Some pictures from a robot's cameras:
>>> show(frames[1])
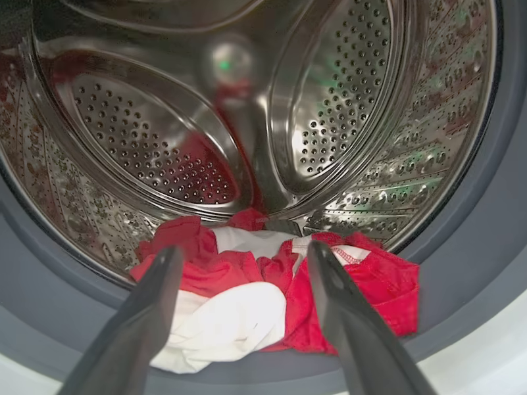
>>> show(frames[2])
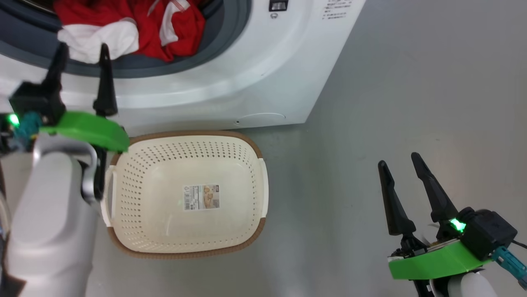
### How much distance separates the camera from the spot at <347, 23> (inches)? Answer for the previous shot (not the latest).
14.8 inches

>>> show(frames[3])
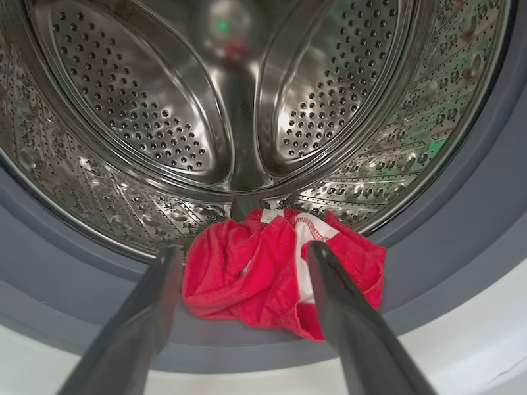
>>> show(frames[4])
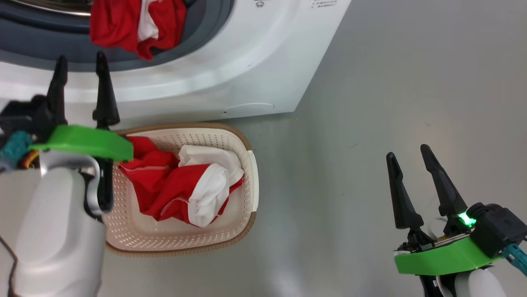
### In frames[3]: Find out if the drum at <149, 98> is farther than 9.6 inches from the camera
Yep

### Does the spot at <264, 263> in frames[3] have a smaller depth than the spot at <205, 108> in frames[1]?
Yep

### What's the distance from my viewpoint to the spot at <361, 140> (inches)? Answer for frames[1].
17.4 inches

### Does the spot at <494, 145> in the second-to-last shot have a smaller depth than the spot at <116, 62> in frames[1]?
Yep

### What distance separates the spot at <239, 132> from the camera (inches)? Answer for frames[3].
17.0 inches

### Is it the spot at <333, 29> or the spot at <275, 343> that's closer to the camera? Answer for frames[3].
The spot at <275, 343>

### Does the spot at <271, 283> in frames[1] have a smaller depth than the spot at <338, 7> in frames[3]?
Yep

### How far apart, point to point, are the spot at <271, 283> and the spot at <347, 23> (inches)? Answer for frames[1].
12.5 inches

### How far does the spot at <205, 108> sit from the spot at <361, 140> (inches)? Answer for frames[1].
8.4 inches

